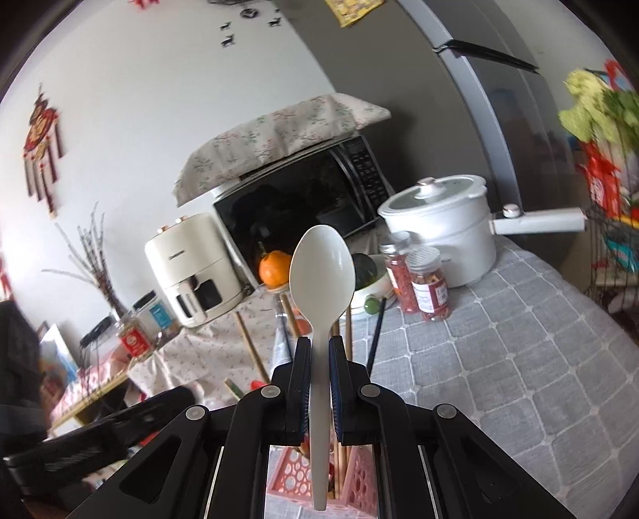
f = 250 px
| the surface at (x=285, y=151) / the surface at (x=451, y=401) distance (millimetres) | 600 |
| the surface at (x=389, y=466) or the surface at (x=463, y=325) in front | surface at (x=389, y=466) |
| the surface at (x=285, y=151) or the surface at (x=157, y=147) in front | surface at (x=285, y=151) |
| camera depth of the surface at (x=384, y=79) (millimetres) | 557 |
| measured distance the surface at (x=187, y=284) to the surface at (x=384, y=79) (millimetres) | 832 |
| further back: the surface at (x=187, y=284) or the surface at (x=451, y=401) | surface at (x=187, y=284) |
